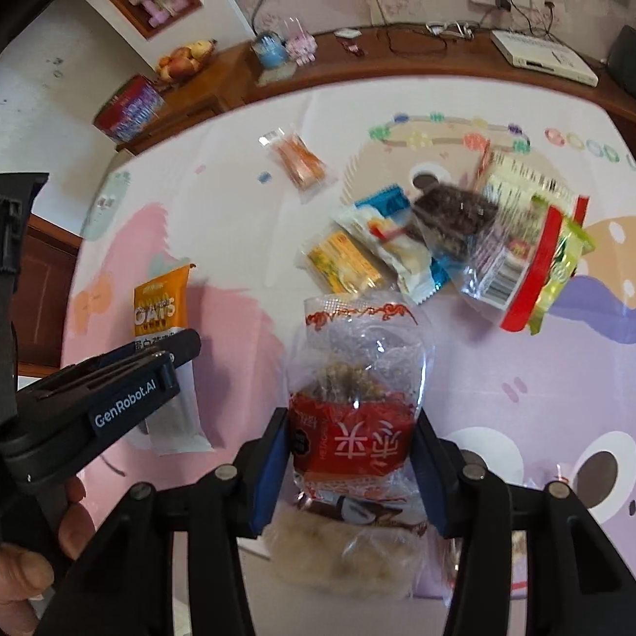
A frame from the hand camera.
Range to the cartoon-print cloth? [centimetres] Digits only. 13.6
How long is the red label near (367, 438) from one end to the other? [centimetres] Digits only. 4.3
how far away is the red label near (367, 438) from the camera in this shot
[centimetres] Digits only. 9.6
